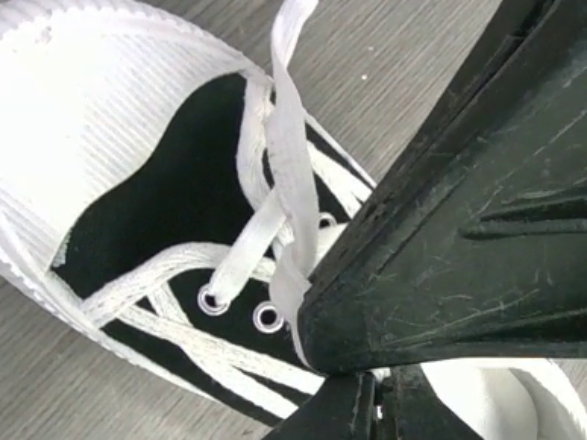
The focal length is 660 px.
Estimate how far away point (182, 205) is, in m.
0.17
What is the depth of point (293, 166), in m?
0.17
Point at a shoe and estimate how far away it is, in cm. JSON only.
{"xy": [129, 169], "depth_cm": 16.8}
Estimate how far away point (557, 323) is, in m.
0.11
